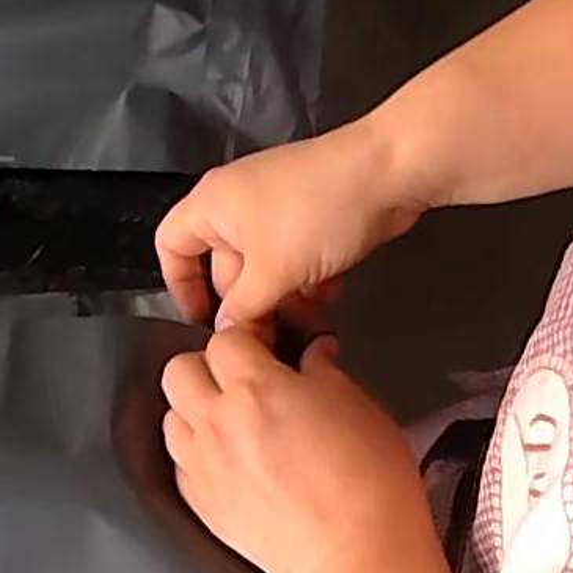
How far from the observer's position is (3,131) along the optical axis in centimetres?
47.6

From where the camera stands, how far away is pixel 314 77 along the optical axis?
1.603 feet

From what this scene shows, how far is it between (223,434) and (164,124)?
0.676 feet

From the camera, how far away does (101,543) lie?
36.3 cm

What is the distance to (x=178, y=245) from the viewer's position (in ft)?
1.389

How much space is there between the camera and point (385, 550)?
1.038 feet

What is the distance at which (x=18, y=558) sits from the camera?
1.186 feet

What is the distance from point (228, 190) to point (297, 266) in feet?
0.164

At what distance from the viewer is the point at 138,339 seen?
1.327 ft

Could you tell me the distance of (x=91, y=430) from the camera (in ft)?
1.237

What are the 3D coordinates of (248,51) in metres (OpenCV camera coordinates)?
(-0.022, -0.127, 0.472)

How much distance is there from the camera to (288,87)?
486mm

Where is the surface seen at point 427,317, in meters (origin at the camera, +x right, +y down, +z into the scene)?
(0.123, 0.028, 0.783)

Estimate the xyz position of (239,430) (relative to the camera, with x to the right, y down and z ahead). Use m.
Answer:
(-0.019, 0.057, 0.343)

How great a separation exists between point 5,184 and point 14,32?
3.24 inches
